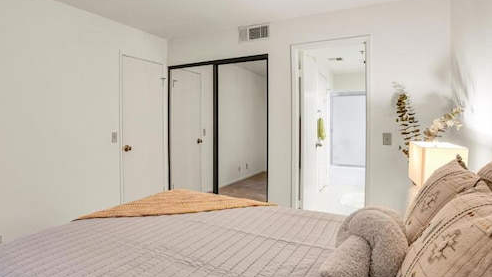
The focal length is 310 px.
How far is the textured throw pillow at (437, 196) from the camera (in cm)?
122.1
